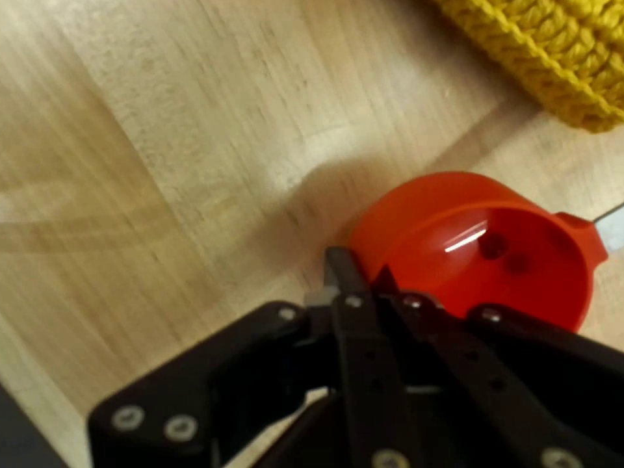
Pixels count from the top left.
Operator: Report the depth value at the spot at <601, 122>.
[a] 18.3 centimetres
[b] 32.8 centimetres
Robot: [a] 18.3 centimetres
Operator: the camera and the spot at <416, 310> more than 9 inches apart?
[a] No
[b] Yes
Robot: [a] No
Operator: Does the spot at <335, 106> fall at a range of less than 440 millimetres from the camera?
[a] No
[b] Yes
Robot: [b] Yes
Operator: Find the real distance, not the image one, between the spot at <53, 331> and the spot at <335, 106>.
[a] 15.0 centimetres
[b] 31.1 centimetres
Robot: [a] 15.0 centimetres
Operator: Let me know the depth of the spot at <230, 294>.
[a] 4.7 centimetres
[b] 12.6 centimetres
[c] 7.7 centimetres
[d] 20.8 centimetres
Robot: [d] 20.8 centimetres
